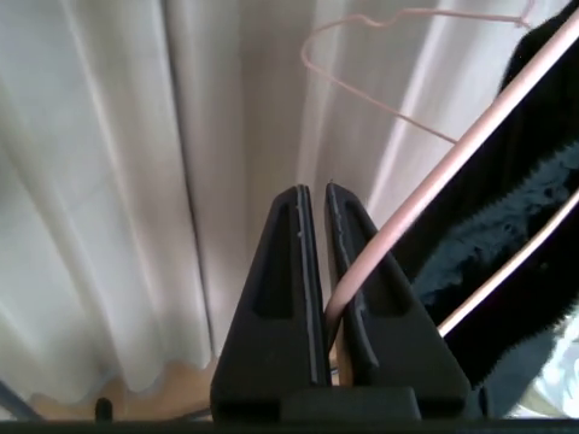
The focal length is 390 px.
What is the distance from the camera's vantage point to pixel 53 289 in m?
0.90

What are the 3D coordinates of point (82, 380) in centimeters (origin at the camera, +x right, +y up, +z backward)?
(-61.3, -48.5, -115.1)

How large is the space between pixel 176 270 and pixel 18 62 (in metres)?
0.51

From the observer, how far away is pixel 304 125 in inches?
30.45

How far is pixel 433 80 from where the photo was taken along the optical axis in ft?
2.45

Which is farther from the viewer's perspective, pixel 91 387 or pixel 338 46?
pixel 91 387

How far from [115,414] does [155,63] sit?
101.7 centimetres

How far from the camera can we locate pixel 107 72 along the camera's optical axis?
2.018ft

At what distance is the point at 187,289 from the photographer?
939 millimetres

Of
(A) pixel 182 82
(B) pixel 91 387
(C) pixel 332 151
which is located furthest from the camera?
(B) pixel 91 387

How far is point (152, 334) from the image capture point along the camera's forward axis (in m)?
1.10

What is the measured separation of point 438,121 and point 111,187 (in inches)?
26.48

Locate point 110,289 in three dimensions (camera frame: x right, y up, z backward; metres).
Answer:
(-0.405, -0.165, -0.883)

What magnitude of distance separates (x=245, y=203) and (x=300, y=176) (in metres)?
0.16

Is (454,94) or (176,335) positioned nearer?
(454,94)

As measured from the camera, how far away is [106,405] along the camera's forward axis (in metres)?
1.15

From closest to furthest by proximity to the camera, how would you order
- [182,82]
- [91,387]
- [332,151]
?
1. [182,82]
2. [332,151]
3. [91,387]

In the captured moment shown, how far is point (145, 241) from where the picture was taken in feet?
2.92

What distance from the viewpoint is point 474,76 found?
0.73 m

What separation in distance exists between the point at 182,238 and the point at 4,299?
42.8 centimetres

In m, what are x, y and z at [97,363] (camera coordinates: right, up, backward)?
(-0.566, -0.431, -1.143)

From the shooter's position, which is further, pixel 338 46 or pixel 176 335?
pixel 176 335

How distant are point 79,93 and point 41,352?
72.8 cm
